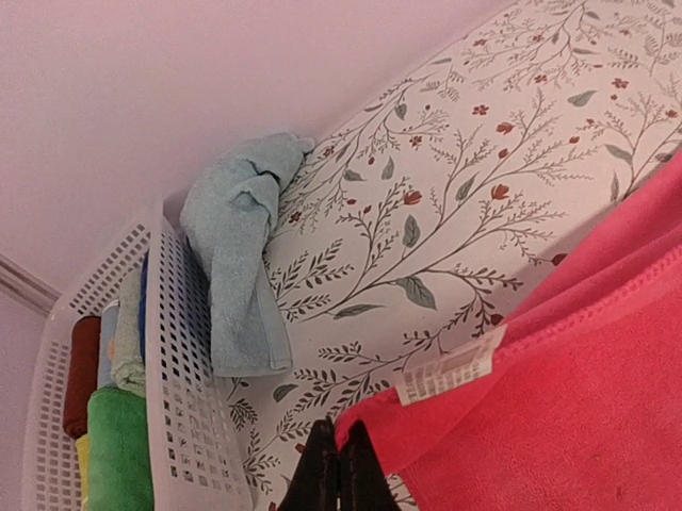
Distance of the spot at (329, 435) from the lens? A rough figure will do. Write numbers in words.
Eight centimetres.
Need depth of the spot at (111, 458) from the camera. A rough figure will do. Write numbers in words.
Twenty-two centimetres.
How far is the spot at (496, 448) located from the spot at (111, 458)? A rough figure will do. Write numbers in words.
Twenty-eight centimetres.
